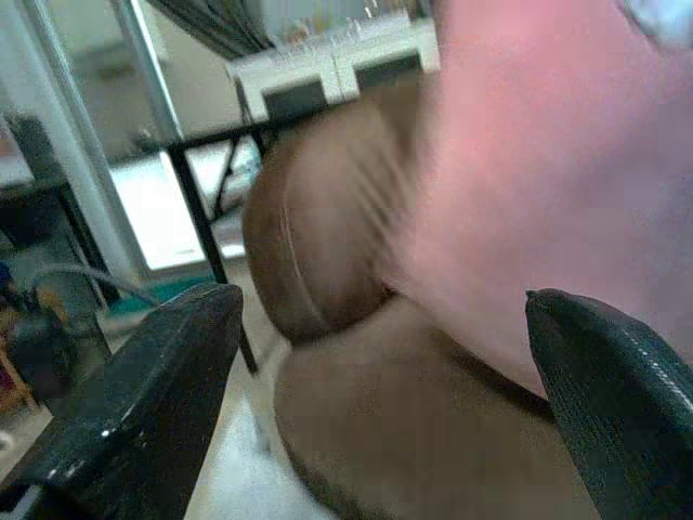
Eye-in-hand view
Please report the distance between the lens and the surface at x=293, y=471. 489 millimeters.
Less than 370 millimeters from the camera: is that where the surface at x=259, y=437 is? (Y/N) N.
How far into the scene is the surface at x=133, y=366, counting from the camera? 65 millimeters.
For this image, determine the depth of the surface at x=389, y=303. 711 millimeters.
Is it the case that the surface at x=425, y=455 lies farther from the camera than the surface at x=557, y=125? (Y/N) Y.
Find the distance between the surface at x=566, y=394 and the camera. 87 millimeters.
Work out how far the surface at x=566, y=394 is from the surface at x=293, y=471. 464 millimeters.
